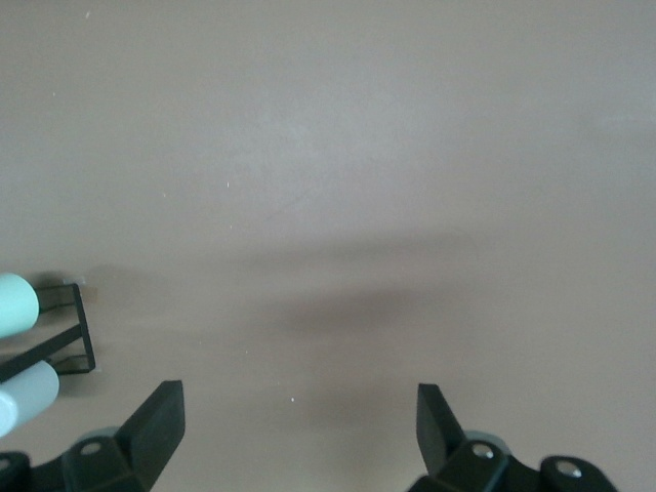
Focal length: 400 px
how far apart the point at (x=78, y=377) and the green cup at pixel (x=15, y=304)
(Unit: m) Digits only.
0.172
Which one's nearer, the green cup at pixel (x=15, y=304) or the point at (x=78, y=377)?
green cup at pixel (x=15, y=304)
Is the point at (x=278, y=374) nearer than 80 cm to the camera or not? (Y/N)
Y
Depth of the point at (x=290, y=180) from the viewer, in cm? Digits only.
53.8
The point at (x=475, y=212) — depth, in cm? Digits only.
54.7
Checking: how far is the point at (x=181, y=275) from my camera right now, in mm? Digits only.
557
